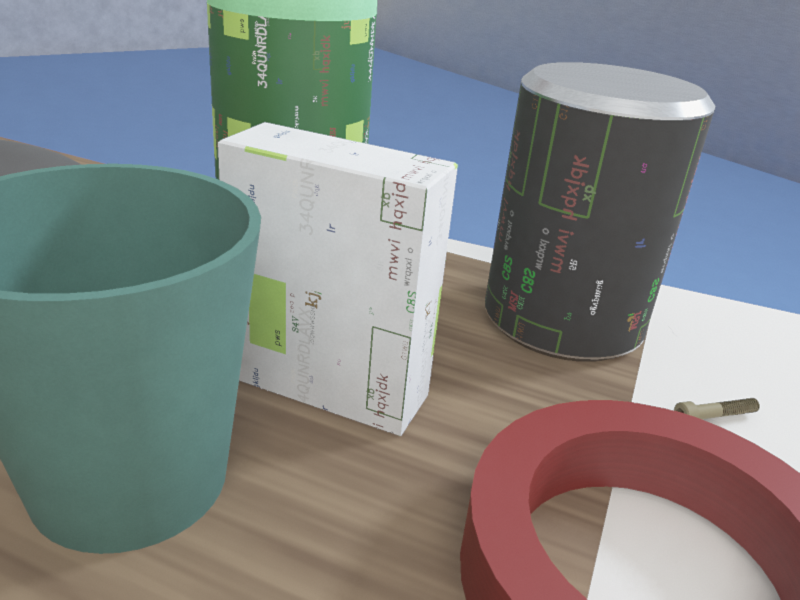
Tell me the distance from the viewpoint to the box near x=342, y=270. (Unit: cm) 22.3 centimeters
Checking: how far is the bolt near x=718, y=408 from my camera right now (cm)? 26.7 centimeters
I'm checking: the cup near x=120, y=359 further than 36 centimeters from the camera? True or false? false
What is the true 3D distance from the bolt near x=718, y=408 to the can near x=592, y=205 (cm)? 9.2 centimeters
In three-dimensional space, how far apart are the cup near x=120, y=359 and the spot at pixel x=14, y=122 (cm)? 270.2 centimeters
How far does the can near x=592, y=205 lie from the point of view of this shot (cm)? 25.9 centimeters
Which one is closer up, the spot at pixel x=200, y=155 or the spot at pixel x=676, y=42? the spot at pixel x=200, y=155
